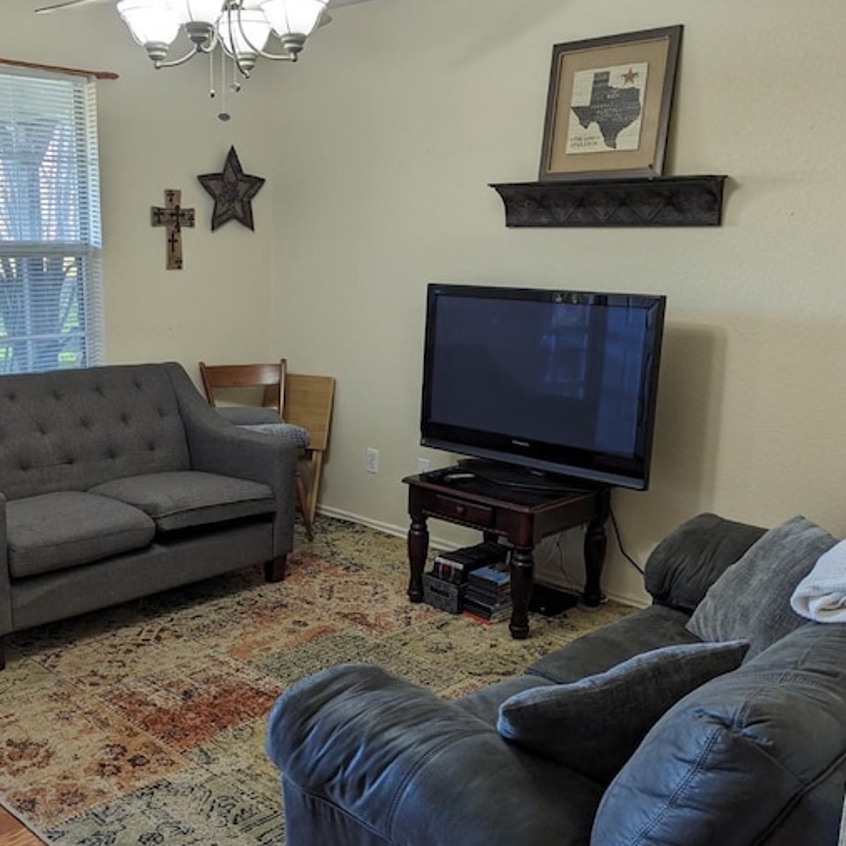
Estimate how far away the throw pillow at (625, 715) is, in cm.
150.4
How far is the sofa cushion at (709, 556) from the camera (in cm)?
275.4
